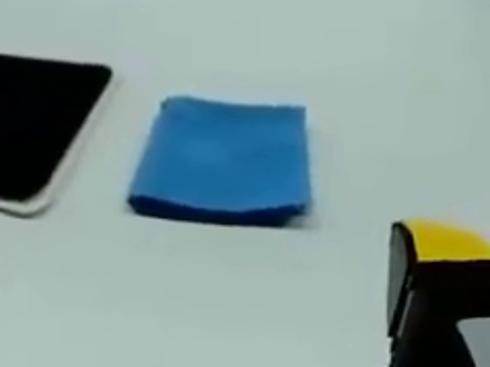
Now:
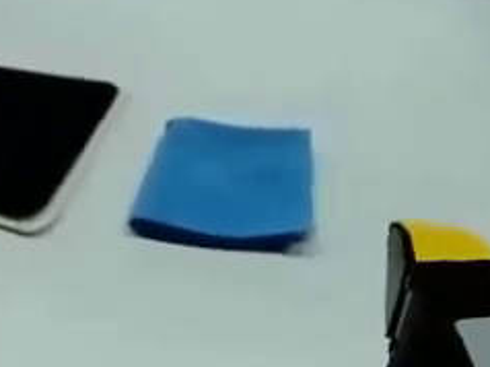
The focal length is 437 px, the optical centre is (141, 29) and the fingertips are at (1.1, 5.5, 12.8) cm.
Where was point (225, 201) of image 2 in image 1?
[222, 177]
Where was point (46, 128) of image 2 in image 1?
[42, 112]
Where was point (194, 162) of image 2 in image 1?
[190, 141]
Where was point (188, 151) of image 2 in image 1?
[184, 130]
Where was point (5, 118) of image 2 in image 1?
[0, 103]
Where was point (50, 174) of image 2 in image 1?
[47, 156]
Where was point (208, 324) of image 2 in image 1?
[208, 300]
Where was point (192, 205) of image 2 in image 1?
[189, 182]
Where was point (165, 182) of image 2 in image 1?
[162, 160]
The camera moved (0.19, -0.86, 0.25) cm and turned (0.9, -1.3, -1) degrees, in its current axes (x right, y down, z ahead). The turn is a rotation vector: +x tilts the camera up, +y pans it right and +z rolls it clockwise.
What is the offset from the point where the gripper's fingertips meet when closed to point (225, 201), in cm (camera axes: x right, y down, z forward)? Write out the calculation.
Match in image 1: (222, 177)
Lens distortion: too large to triangulate
Estimated depth ≈ 23.2 cm
Right of the camera ≈ 4.8 cm
Down from the camera ≈ 9.8 cm
Offset = (right, down, depth) - fingertips = (4.8, 9.8, 23.2) - (1.1, 5.5, 12.8) = (3.7, 4.3, 10.4) cm
Is that point where the fingertips would close? no
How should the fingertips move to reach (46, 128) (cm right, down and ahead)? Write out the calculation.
Match in image 1: (42, 112)
Lens distortion: too large to triangulate
Estimated depth ≈ 31.1 cm
Right of the camera ≈ -7.1 cm
Down from the camera ≈ 7.3 cm
Offset = (right, down, depth) - fingertips = (-7.1, 7.3, 31.1) - (1.1, 5.5, 12.8) = (-8.2, 1.8, 18.3) cm
Is that point where the fingertips would close? no
